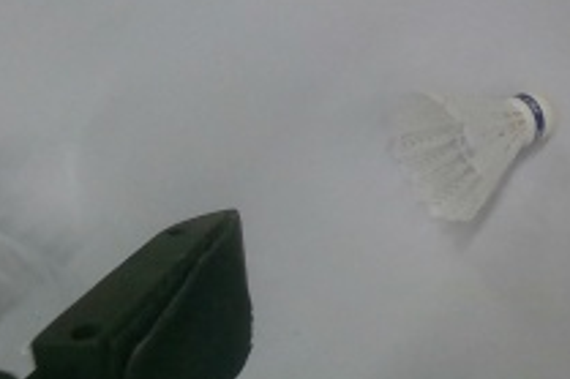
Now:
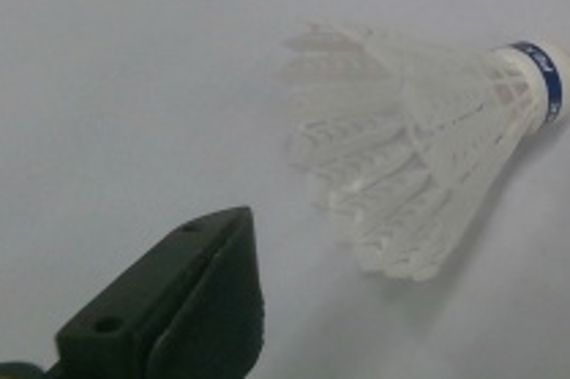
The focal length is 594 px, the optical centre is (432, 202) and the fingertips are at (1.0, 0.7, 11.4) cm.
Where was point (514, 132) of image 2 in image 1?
[516, 145]
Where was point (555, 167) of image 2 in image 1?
[540, 164]
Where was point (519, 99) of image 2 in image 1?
[520, 128]
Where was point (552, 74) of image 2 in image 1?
[539, 114]
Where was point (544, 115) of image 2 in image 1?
[533, 136]
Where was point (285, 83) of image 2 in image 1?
[388, 111]
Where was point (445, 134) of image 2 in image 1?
[482, 149]
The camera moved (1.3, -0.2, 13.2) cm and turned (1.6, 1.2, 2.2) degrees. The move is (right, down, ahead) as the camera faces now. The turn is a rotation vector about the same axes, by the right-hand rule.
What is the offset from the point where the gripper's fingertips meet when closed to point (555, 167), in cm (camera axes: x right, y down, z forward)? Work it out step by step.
Match in image 1: (540, 164)
Lens distortion: small, but the point shifts too little to triangulate reliably
Depth ≈ 18.0 cm
Right of the camera = (x - centre x) · depth / focal length = (555 - 432) · 18.0 / 594 = 3.7 cm
Down from the camera = (y - centre y) · depth / focal length = (167 - 202) · 18.0 / 594 = -1.1 cm
From the fingertips = (right, down, depth) - fingertips = (3.7, -1.1, 18.0) - (1.0, 0.7, 11.4) = (2.7, -1.8, 6.6) cm
Between the fingers? no
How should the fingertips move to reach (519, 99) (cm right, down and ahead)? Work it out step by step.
Match in image 1: (520, 128)
Lens distortion: small
With the camera's turn undone = (520, 128) rotated by (-1.6, -1.2, -2.2) degrees = (505, 142)
Disparity in y = 142 - 99 = 43 px
Pixels from centre = 142 - 202 = -60 px
Depth = (focal length · move down - pixels from centre · move ahead) / disparity = (594 · (-0.2) - (-60) · 13.2) / 43 = (-118.8 - (-792)) / 43 = 673.2 / 43 = 15.7 cm
Right of the camera = (x - centre x) · depth / focal length = (519 - 432) · 15.7 / 594 = 2.3 cm
Down from the camera = (y - centre y) · depth / focal length = (99 - 202) · 15.7 / 594 = -2.7 cm
From the fingertips = (right, down, depth) - fingertips = (2.3, -2.7, 15.7) - (1.0, 0.7, 11.4) = (1.3, -3.4, 4.3) cm
Between the fingers? no
